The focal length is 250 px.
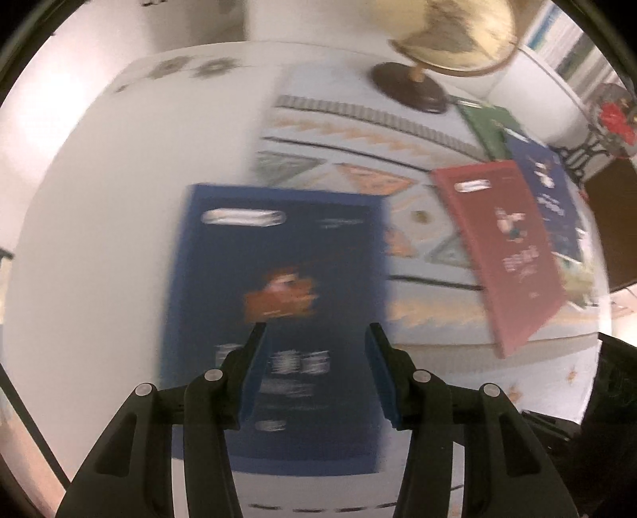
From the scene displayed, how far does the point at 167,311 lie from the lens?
0.501 feet

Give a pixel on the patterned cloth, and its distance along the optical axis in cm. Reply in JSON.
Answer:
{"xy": [430, 311], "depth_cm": 20.0}

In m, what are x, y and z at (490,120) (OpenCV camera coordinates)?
(0.312, -0.260, 0.295)

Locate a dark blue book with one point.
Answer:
(549, 199)

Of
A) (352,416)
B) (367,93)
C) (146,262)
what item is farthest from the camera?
(367,93)

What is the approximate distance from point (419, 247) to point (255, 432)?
207 mm

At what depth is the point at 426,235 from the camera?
221 millimetres

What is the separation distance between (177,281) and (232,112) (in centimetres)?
21.1

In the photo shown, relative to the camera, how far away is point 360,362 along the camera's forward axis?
0.506 ft

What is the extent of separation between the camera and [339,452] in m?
0.14

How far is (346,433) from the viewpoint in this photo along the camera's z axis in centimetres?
14.0

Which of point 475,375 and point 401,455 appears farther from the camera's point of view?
point 475,375

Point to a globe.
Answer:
(450, 36)

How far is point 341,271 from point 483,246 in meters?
0.17

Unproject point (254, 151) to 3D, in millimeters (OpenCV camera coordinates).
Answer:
(-63, -116, 224)

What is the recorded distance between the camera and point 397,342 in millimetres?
189

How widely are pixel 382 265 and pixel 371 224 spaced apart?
33 mm

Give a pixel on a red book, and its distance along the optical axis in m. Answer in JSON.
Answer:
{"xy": [501, 247], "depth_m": 0.221}

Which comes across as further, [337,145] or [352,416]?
[337,145]

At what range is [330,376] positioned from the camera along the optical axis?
15.0cm

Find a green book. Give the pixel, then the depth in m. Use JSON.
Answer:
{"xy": [489, 123], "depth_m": 0.292}

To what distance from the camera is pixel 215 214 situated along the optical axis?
173mm
